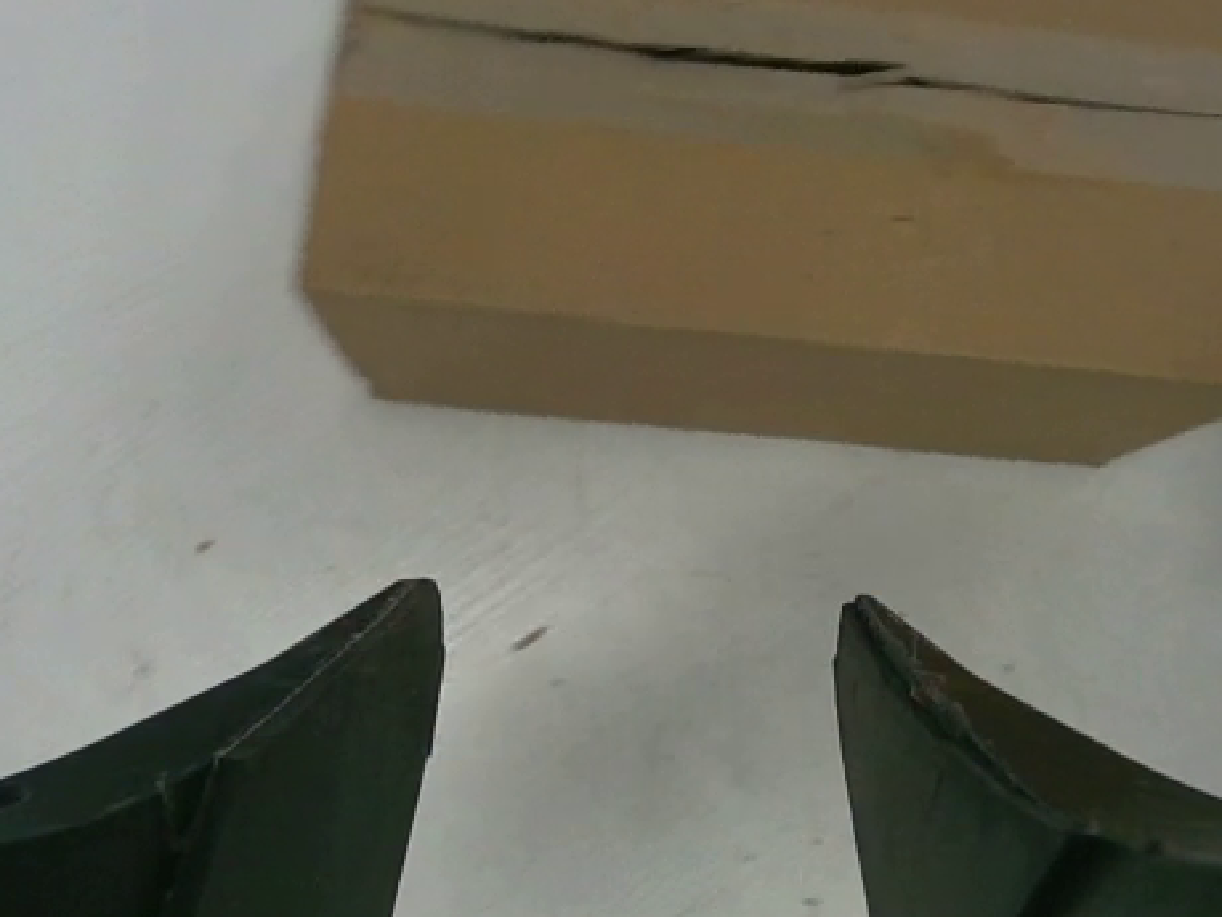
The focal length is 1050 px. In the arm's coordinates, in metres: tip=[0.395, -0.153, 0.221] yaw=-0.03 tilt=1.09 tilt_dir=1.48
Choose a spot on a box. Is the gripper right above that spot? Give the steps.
Box: at (808, 245)
Spot straight below the gripper: (593, 668)
Offset right in the picture: about 0.050 m
Offset up in the picture: about 0.106 m
Picture right, in the arm's axes = (cos(yaw), sin(yaw)) = (cos(-0.03), sin(-0.03)) = (1.000, -0.030)
Picture up, in the arm's axes = (-sin(yaw), cos(yaw)) = (0.030, 1.000)
Move = offset right * picture right + offset up * picture up = 0.050 * (1.000, -0.030) + 0.106 * (0.030, 1.000) = (0.053, 0.104) m
Goal = tip + move = (0.395, -0.153) + (0.053, 0.104) = (0.448, -0.049) m
Distance to move = sqrt(0.053^2 + 0.104^2) = 0.117 m
Lined up (within 0.02 m)? 0.117 >= 0.02, so no
